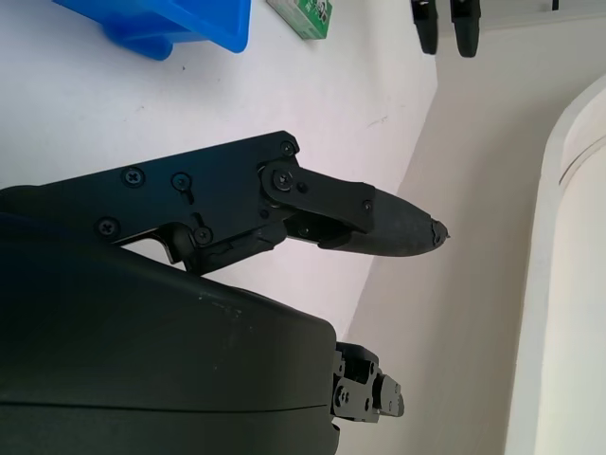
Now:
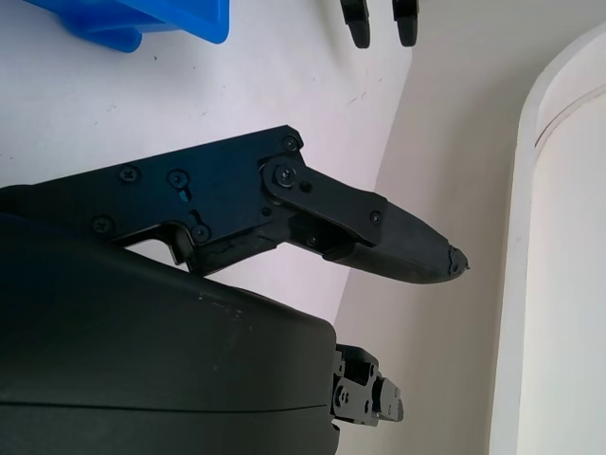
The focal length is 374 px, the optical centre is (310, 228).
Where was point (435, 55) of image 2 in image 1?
[462, 86]
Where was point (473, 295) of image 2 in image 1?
[492, 326]
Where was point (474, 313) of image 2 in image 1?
[492, 345]
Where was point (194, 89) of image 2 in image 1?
[218, 98]
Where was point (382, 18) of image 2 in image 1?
[407, 47]
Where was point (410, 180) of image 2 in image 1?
[431, 206]
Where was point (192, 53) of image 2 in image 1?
[220, 65]
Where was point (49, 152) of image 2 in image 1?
[81, 142]
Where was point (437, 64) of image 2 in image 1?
[464, 95]
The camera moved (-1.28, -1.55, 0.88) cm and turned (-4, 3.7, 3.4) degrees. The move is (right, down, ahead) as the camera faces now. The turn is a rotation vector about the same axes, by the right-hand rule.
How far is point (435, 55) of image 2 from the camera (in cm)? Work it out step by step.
Match in image 1: (462, 86)
Lens distortion: small
With the camera's turn undone = (462, 86) rotated by (4, -3.7, -3.4) degrees = (429, 51)
Shift in x = 429 - 435 = -6 px, too small to triangulate
Depth by eye ~ 109.5 cm
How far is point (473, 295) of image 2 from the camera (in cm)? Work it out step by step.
Match in image 1: (492, 326)
Lens distortion: small
With the camera's turn undone = (492, 326) rotated by (4, -3.7, -3.4) degrees = (465, 286)
Shift in y = 286 - 295 = -9 px, too small to triangulate
Depth by eye ~ 78.5 cm
